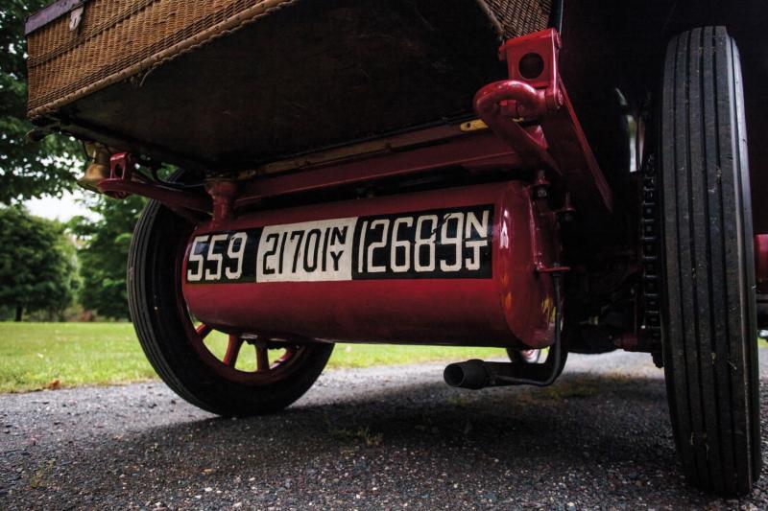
The rubber tire located at 710,265 length?
A: 0.80m
B: 2.05m
C: 0.50m
D: 1.28m
Answer: A: 0.80m
Counting whichever dimension is longest, which is bigger, the red cylindrical tank located at 383,270 or the brass fitting?
A: the brass fitting
B: the red cylindrical tank
Answer: B: the red cylindrical tank
Roughly how far is the red cylindrical tank located at 383,270 from the exhaust pipe located at 467,374 in the actual scene?
A: 0.19m
B: 0.39m
C: 0.27m
D: 0.13m
Answer: C: 0.27m
How far is the red cylindrical tank located at 383,270 from where the picture was taken?
A: 0.39m
B: 0.73m
C: 1.35m
Answer: C: 1.35m
depth check: the brass fitting vs the red spoked wheel located at 203,345, which is farther
A: the brass fitting
B: the red spoked wheel
Answer: B: the red spoked wheel
Would you mind estimating how wide the exhaust pipe is?
A: 0.10m
B: 0.03m
C: 0.21m
D: 0.05m
Answer: D: 0.05m
What depth does the camera see the rubber tire located at 710,265 at?
A: 0.77m
B: 1.10m
C: 1.59m
Answer: B: 1.10m
